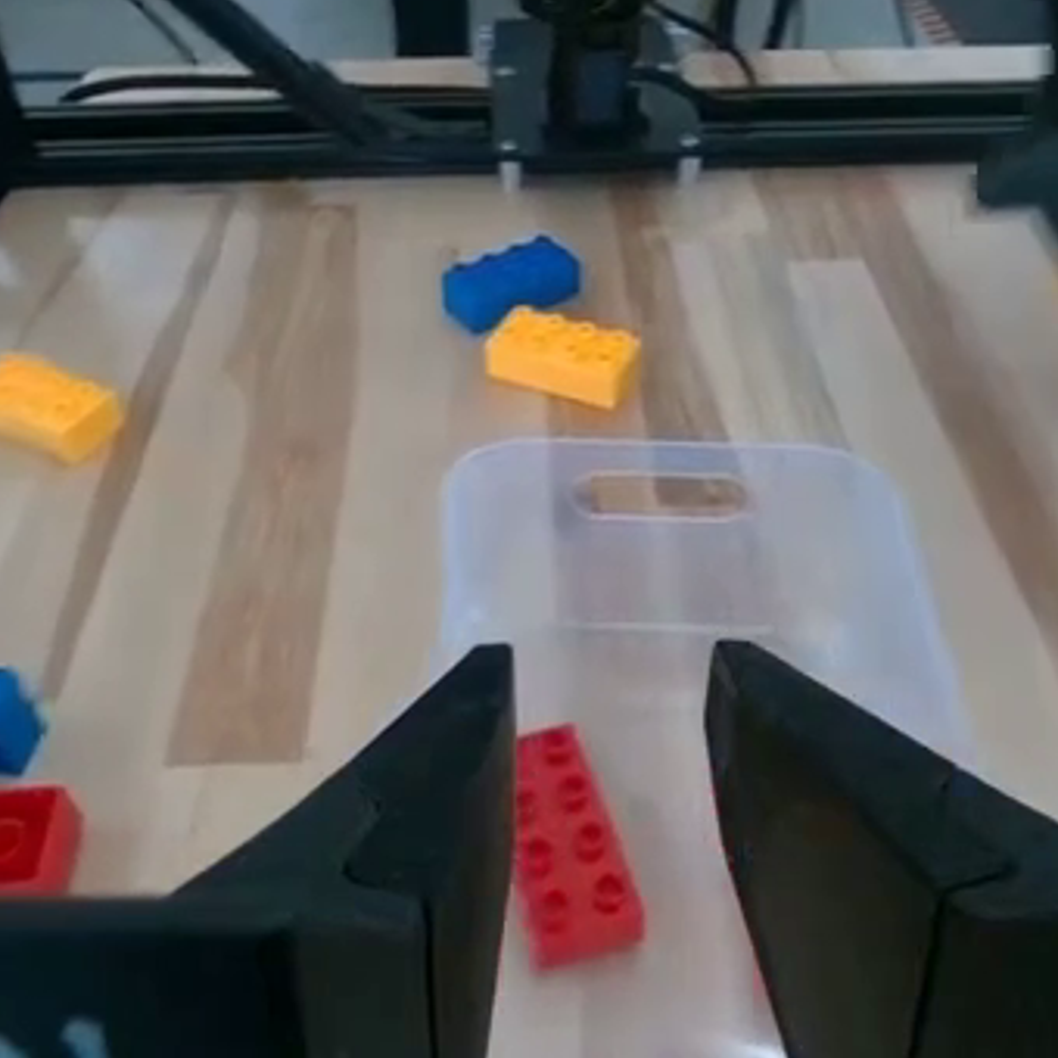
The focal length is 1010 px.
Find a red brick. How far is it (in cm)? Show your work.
Pixel: (574, 841)
Edge pixels: (545, 728), (592, 960)
Size in the image = sqrt((592 - 545)**2 + (960 - 728)**2) = 237 px
Actual size ~ 6.7 cm
Distance from the camera = focal length * actual size / size in the image = 1010 * 6.7 / 237 = 28.6 cm
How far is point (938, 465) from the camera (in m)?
0.430
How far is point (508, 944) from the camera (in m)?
0.290
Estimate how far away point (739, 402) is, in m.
0.461
